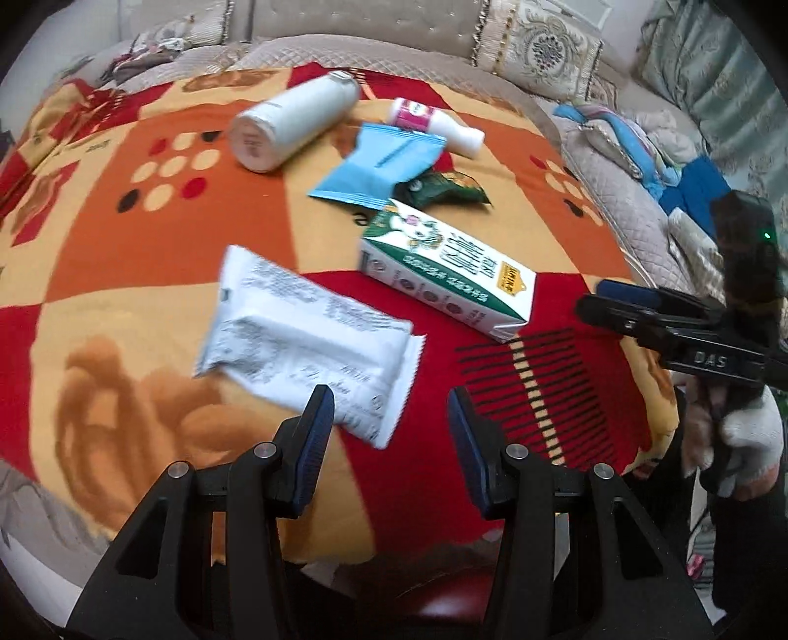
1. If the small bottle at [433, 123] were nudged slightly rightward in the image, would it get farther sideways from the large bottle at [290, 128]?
yes
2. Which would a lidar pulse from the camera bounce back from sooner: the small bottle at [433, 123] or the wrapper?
the wrapper
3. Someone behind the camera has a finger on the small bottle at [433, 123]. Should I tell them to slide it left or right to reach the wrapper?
left
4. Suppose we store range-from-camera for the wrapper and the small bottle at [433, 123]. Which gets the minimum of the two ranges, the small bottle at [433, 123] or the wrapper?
the wrapper
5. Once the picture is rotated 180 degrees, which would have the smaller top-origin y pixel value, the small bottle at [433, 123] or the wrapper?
the wrapper
